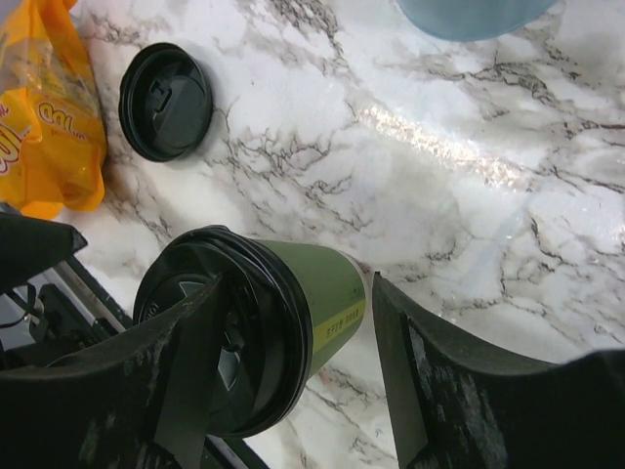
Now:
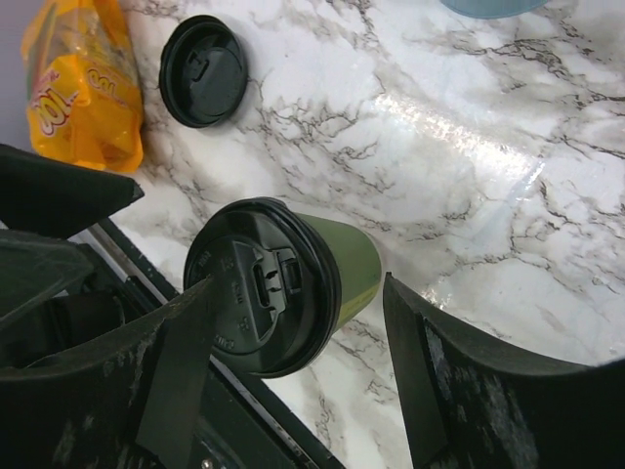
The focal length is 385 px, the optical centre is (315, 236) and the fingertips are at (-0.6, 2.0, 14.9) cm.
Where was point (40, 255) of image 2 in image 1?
out of view
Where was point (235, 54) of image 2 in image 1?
[199, 82]
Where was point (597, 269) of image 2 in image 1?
[599, 315]
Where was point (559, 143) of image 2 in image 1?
[548, 175]
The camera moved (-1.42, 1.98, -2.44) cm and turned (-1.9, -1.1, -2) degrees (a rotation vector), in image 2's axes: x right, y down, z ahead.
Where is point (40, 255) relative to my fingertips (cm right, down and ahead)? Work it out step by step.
Match in image 1: out of view, so can't triangulate
Depth by eye ≈ 13.6 cm
Right of the camera ≈ -9.9 cm
Down from the camera ≈ 0.7 cm
From the fingertips = (right, down, depth) − fingertips = (-9.9, 0.7, 13.6) − (-0.6, 2.0, 14.9) = (-9.3, -1.3, -1.3) cm
Between the fingers? no
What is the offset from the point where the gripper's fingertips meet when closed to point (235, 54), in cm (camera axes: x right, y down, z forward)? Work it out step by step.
Match in image 1: (199, 82)
Lens distortion: small
With the camera's turn undone = (199, 82) rotated by (1.9, 1.1, 2) degrees = (211, 64)
Disparity in x = 211 − 235 = -24 px
Pixels from centre = 211 − 315 = -104 px
Depth = (focal length × move right − pixels from centre × move ahead) / disparity = (385 × (-1.42) − (-104) × (-2.44)) / (-24) = (-546.7 − 253.76) / (-24) = -800.46 / (-24) = 33.4 cm
Right of the camera ≈ -7.0 cm
Down from the camera ≈ -16.0 cm
From the fingertips = (right, down, depth) − fingertips = (-7.0, -16.0, 33.4) − (-0.6, 2.0, 14.9) = (-6.4, -18.0, 18.5) cm
Between the fingers? no
